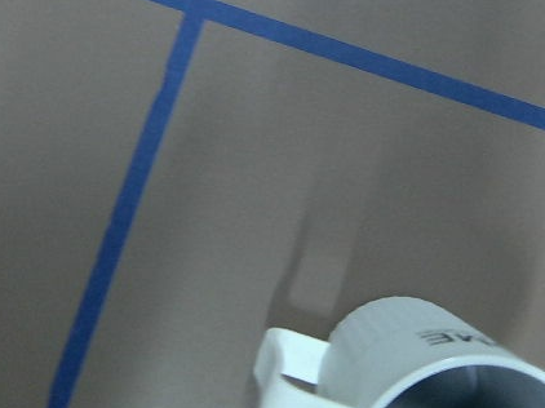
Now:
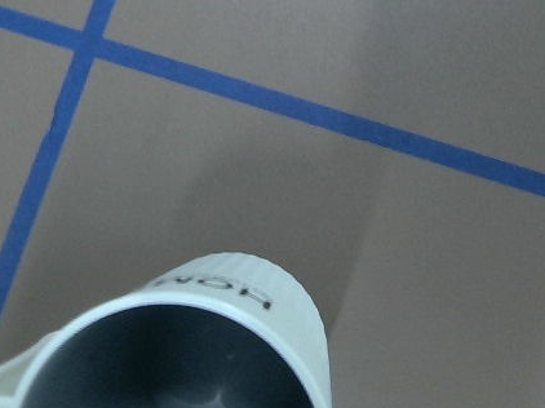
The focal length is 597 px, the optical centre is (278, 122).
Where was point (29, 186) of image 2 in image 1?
[142, 145]
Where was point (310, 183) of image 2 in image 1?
[415, 147]
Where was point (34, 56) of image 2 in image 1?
[143, 16]
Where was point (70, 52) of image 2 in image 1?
[180, 13]
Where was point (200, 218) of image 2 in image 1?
[311, 179]
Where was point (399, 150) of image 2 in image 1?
[499, 116]
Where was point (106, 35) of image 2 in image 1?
out of view
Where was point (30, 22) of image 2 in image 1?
out of view
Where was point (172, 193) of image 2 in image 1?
[283, 154]
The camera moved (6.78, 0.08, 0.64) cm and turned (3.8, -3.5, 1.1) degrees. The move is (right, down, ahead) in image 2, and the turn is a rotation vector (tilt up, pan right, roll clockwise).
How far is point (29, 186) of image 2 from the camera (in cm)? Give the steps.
In image 1: (142, 145)
Lens distortion: small
With the camera's turn undone = (142, 145) rotated by (-3.8, 3.5, -1.1) degrees = (180, 187)
Shift in x = 180 - 29 = 151 px
Pixels from centre = 180 - 278 = -98 px
Depth = (focal length * move right - pixels from centre * move ahead) / shift = (597 * 6.78 - (-98) * 0.64) / 151 = (4047.66 - (-62.72)) / 151 = 4110.38 / 151 = 27.2 cm
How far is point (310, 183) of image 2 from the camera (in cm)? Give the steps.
In image 1: (415, 147)
Lens distortion: small
With the camera's turn undone = (415, 147) rotated by (-3.8, 3.5, -1.1) degrees = (456, 185)
Shift in x = 456 - 310 = 146 px
Pixels from centre = 456 - 278 = 178 px
Depth = (focal length * move right - pixels from centre * move ahead) / shift = (597 * 6.78 - 178 * 0.64) / 146 = (4047.66 - 113.92) / 146 = 3933.74 / 146 = 26.9 cm
